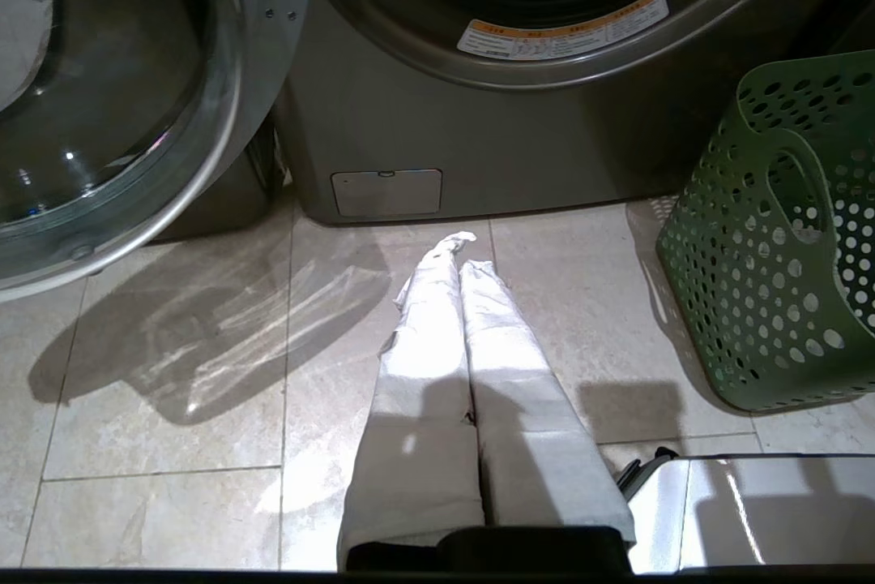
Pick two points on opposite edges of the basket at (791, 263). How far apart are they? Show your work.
Actual span ≈ 43.5 cm
Endpoints: (791, 60), (791, 410)
Span in pixels = 410 − 60 = 350 px
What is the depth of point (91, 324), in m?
0.824
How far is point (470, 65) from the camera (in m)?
0.623
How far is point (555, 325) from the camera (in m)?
0.822
